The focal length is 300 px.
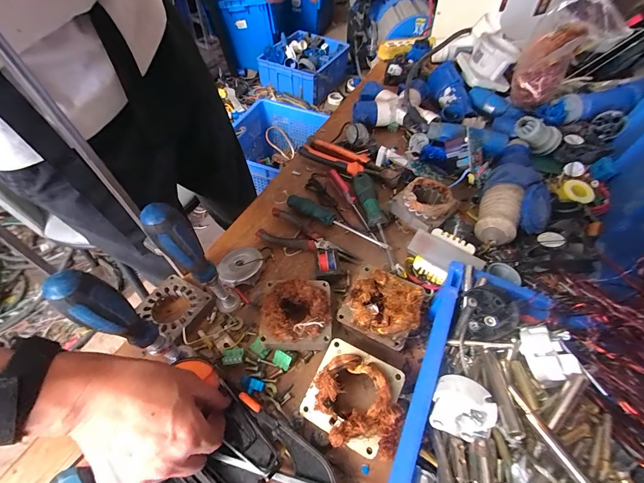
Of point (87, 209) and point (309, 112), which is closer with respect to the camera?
point (87, 209)

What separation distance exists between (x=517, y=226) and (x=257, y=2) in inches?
80.14

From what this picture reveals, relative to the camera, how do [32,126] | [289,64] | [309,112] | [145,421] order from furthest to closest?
[289,64], [309,112], [32,126], [145,421]

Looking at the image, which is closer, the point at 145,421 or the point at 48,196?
the point at 145,421

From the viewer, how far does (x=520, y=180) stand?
42.1 cm

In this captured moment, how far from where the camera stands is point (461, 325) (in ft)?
0.968

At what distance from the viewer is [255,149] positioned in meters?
1.449

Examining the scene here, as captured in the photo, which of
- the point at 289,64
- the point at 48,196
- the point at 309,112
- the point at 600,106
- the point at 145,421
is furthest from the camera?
the point at 289,64

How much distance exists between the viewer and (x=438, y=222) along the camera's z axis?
0.435m

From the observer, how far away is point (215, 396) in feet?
0.928

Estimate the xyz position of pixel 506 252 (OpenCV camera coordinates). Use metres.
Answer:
(0.276, 0.016, 0.443)

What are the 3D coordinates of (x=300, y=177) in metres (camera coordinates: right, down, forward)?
(-0.038, -0.115, 0.534)

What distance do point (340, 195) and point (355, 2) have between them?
1.694 m

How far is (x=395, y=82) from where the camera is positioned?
73.4 centimetres

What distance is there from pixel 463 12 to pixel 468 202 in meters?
1.087

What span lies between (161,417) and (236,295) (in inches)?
7.08

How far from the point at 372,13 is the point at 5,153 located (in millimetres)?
2002

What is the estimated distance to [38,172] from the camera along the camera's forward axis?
0.375m

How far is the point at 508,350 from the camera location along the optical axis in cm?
27.4

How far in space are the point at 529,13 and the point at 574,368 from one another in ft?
4.200

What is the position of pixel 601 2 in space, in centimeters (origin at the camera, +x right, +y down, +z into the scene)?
(46.6, -39.8, 49.3)

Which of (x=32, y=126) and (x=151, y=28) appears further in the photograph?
(x=151, y=28)

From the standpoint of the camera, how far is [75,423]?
0.208 meters
